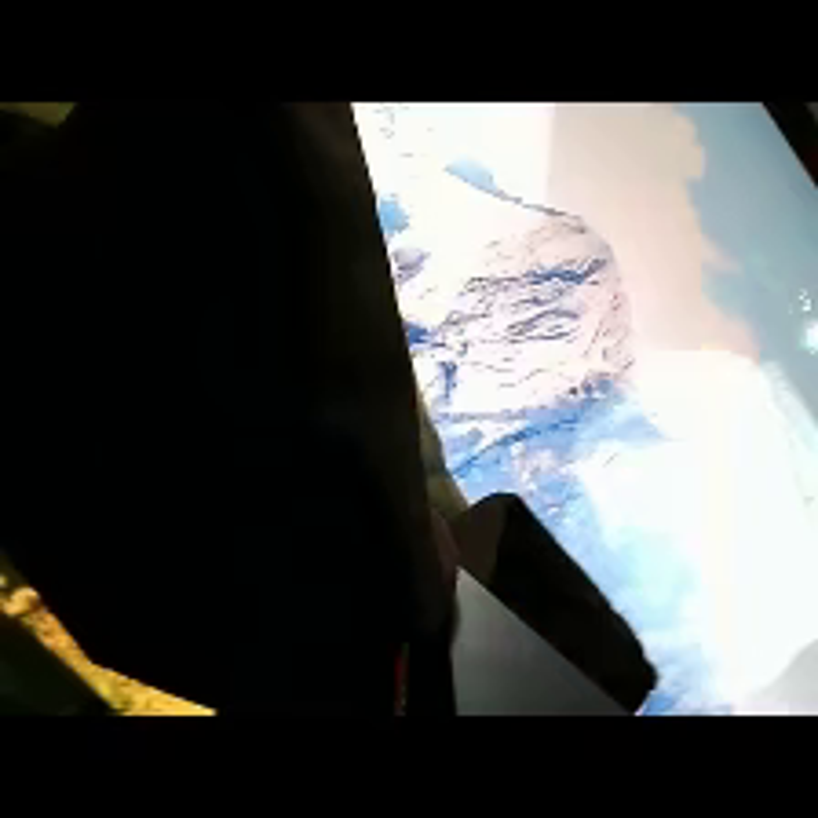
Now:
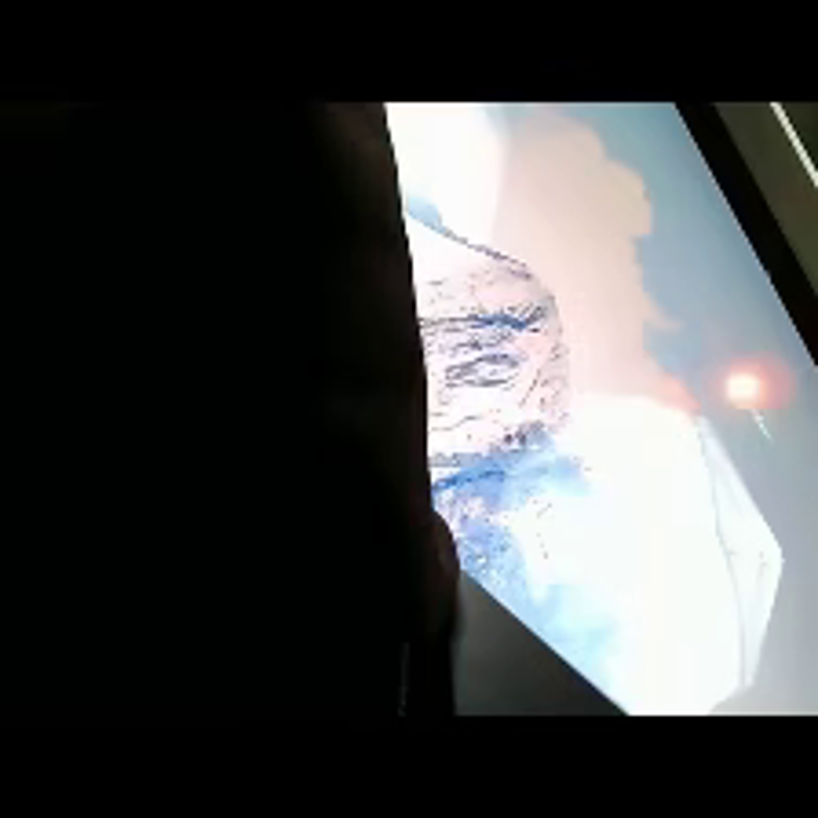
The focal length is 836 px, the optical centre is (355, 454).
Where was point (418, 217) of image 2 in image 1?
[470, 180]
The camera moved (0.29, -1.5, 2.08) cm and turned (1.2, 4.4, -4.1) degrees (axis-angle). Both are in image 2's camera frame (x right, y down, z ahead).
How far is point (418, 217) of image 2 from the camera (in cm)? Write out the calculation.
Same point in image 1: (470, 180)
Lens distortion: small
Without the rotation = (470, 180) rotated by (-1.2, -4.4, 4.1) degrees = (423, 208)
Disparity in y = 208 - 217 = -9 px, too small to triangulate
Estimated depth ≈ 54.1 cm
